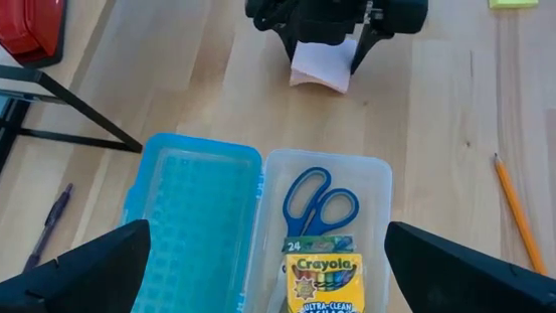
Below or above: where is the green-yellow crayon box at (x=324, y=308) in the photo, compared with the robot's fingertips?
below
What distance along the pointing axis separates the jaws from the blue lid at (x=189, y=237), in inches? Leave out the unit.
9.2
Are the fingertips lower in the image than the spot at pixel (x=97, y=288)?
no
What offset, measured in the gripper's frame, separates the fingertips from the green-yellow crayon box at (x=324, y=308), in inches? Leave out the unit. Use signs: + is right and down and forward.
[2.7, 6.1, 5.8]
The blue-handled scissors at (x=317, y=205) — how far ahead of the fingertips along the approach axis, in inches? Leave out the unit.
9.2
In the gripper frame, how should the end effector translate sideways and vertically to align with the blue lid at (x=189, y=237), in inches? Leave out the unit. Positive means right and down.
[-2.6, 5.1]
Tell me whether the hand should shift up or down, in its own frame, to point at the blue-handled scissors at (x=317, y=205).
down
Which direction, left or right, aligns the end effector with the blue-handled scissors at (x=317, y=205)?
right
